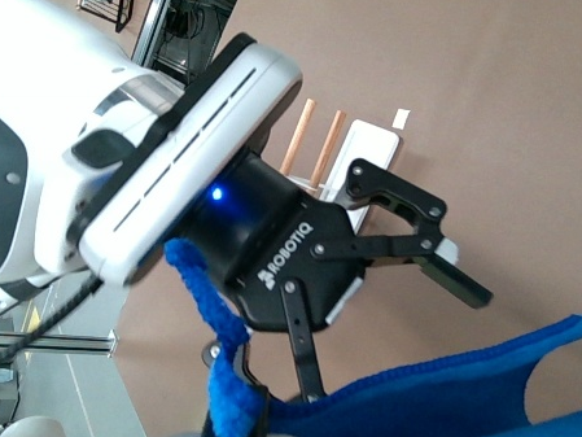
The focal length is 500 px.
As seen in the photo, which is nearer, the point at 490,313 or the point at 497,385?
the point at 497,385

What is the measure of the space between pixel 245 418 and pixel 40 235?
0.152m

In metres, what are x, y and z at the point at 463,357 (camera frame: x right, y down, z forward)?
(0.066, 0.053, 0.193)

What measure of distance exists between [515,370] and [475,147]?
531 millimetres

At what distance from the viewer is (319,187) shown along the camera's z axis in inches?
35.12

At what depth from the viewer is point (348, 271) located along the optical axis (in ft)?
0.881

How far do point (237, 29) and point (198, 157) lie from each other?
44.02 inches

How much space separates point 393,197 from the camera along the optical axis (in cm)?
30.0

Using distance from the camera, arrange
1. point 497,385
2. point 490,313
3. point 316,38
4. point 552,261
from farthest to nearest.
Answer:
point 316,38 → point 490,313 → point 552,261 → point 497,385

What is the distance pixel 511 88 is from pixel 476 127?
0.208ft

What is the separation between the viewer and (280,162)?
100.6 centimetres

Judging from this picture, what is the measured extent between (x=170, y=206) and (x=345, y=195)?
0.406ft

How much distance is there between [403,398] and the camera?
18.5 cm

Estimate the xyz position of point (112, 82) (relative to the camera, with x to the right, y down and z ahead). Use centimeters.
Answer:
(-8.5, -6.5, 23.8)

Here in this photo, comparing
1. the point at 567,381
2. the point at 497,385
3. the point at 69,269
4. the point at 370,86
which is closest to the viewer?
the point at 497,385

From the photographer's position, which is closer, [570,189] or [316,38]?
[570,189]

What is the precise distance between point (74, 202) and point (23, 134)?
1.68 inches

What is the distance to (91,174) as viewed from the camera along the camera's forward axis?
0.223m

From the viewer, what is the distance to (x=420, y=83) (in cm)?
77.5

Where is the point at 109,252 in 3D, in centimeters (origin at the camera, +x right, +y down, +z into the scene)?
(-8.0, 1.5, 21.9)

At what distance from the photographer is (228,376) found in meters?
0.145

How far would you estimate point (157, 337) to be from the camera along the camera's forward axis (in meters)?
1.258

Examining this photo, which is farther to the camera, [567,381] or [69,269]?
[567,381]
